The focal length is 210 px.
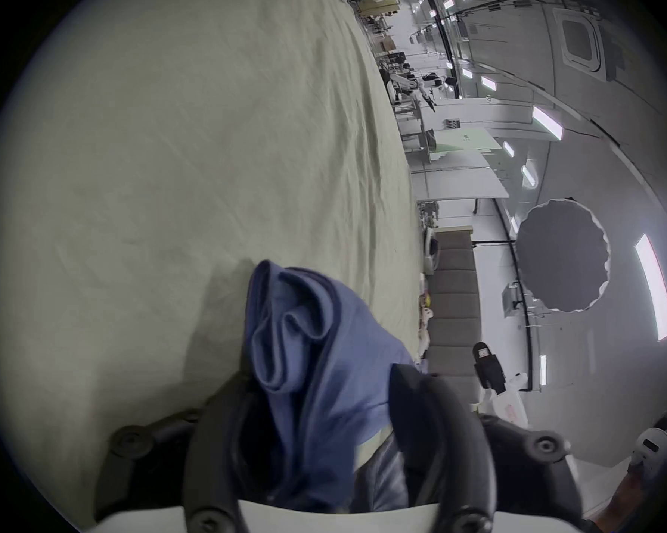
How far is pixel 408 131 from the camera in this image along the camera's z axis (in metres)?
4.20

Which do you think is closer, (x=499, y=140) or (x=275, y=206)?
(x=275, y=206)

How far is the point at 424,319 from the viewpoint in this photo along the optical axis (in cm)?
104.6

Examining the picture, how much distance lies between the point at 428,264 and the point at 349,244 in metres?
1.04

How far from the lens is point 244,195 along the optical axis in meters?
0.09

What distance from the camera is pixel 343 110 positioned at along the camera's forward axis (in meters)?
0.21

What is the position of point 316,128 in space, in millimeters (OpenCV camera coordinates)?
(-15, -115, 153)

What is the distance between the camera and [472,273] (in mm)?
1124

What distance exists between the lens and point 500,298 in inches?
210.64

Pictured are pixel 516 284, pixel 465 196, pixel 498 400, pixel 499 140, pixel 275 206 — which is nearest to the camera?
pixel 275 206

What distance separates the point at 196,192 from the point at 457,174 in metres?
3.88

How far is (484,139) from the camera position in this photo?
2.96m

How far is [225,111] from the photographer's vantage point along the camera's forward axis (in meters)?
0.08

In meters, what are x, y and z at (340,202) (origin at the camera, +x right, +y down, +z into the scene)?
(0.006, -0.060, 0.192)

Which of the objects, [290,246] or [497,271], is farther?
[497,271]

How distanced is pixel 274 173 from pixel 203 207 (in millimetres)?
51

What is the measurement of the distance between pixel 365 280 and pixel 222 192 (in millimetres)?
191

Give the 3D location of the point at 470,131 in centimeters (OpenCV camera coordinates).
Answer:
(282.4, -289.5, 325.4)

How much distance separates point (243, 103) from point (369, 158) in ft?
0.80

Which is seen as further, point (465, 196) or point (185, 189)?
point (465, 196)

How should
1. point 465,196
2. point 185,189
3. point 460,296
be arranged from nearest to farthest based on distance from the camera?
point 185,189, point 460,296, point 465,196

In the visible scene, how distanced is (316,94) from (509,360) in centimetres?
706.9

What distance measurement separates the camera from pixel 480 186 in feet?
8.38
